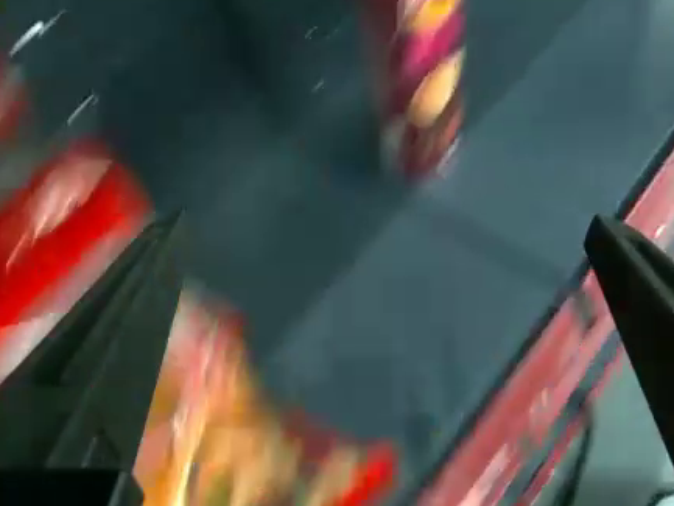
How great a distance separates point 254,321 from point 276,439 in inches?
4.96

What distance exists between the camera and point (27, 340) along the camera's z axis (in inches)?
9.98

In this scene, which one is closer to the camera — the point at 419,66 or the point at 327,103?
the point at 419,66

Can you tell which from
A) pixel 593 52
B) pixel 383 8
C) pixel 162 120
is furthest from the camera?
pixel 593 52

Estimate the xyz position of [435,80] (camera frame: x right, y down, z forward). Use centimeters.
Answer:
(6.6, -11.6, 34.5)

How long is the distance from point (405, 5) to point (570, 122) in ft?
0.66

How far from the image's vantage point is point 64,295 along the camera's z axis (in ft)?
0.86

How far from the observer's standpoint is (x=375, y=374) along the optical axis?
33.9cm

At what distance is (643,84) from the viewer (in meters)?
0.42

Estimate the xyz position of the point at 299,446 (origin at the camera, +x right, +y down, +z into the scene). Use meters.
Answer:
(-0.020, 0.104, 0.276)

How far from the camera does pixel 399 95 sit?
0.35 m

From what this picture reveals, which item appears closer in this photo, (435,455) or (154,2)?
(435,455)

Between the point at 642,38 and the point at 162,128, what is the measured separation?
425 millimetres

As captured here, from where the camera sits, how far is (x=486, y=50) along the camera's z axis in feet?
1.62

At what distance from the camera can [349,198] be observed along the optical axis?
428mm

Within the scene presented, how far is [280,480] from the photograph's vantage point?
0.26 metres

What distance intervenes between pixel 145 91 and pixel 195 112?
0.151 feet

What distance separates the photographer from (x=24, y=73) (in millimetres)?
312

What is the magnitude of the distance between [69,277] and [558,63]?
43.2 centimetres

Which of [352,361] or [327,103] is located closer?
[352,361]

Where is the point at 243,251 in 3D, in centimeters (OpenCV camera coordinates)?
(-7.6, -0.1, 42.1)

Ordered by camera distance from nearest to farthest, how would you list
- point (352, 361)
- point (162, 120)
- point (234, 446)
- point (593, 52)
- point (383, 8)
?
point (234, 446)
point (383, 8)
point (352, 361)
point (162, 120)
point (593, 52)

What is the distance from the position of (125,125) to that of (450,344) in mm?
277
